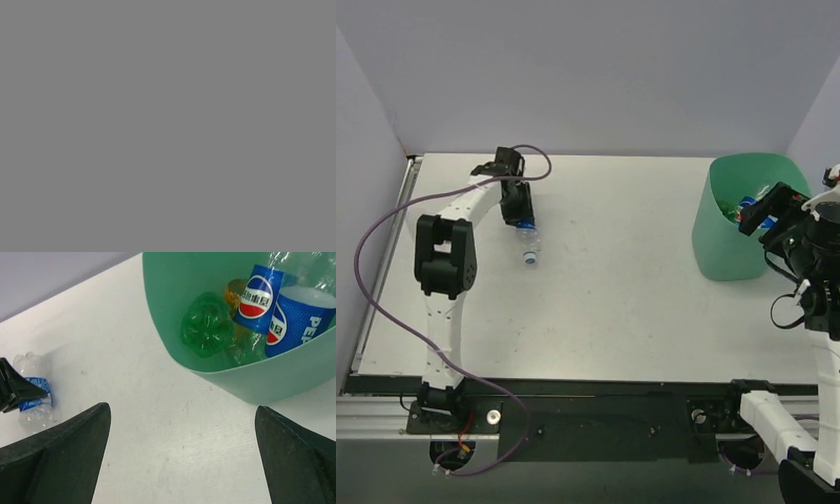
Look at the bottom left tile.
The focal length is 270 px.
Seen from the camera, the green bottle at pixel <205, 334> lies at a depth of 29.7 centimetres.
The image puts the spot at <225, 282> at a depth of 41.4 centimetres.
The image puts the spot at <228, 290> at a depth of 40.4 centimetres.
Of the two, the spot at <241, 314> and the spot at <198, 400>, the one nearest the camera is the spot at <241, 314>.
The spot at <1, 426> lies at roughly 72.6 centimetres from the camera.
The camera is separated from the spot at <204, 435> by 48.4 centimetres.
From where the picture was taken, the spot at <226, 487> is about 44.5 centimetres away.
distance from the green bottle at pixel <205, 334> to the spot at <225, 282> is roughly 16.0 centimetres
